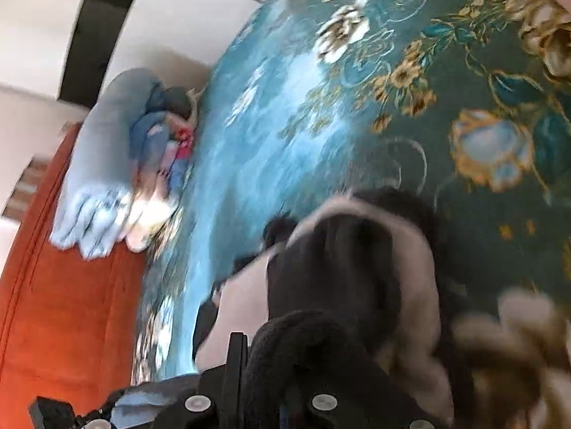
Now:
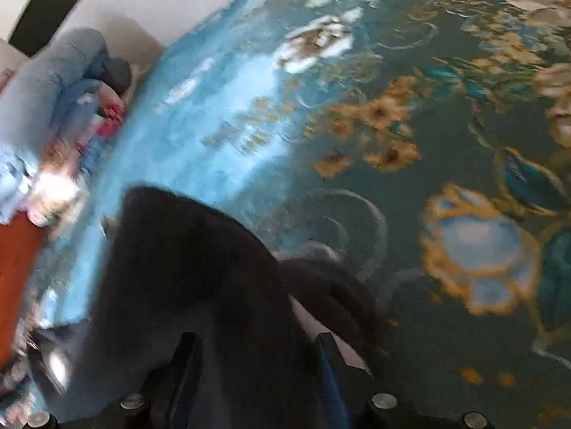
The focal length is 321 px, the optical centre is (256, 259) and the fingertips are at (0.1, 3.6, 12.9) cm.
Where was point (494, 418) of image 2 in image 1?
[530, 261]
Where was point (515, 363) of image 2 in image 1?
[533, 215]
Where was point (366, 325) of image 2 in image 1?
[428, 223]
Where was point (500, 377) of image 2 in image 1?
[526, 229]
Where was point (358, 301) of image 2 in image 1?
[418, 206]
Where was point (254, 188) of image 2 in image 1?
[329, 158]
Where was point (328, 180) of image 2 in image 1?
[380, 136]
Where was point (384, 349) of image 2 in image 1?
[442, 236]
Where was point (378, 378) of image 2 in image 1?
[444, 257]
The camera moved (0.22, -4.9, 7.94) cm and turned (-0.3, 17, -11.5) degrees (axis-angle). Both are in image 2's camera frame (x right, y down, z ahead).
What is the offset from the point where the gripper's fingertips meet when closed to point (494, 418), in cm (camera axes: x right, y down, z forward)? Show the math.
In image 1: (530, 261)
Lens distortion: too large to triangulate
Depth ≈ 11.0 cm
Right of the camera ≈ 11.7 cm
Down from the camera ≈ 7.8 cm
From the fingertips = (right, down, depth) − fingertips = (11.7, 7.8, 11.0) − (0.1, 3.6, 12.9) = (11.6, 4.2, -1.9) cm
Is that point where the fingertips would close? no
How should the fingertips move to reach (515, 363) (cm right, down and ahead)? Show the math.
In image 1: (533, 215)
Lens distortion: too large to triangulate
Depth ≈ 11.4 cm
Right of the camera ≈ 12.9 cm
Down from the camera ≈ 5.2 cm
From the fingertips = (right, down, depth) − fingertips = (12.9, 5.2, 11.4) − (0.1, 3.6, 12.9) = (12.8, 1.6, -1.5) cm
Is that point where the fingertips would close? no
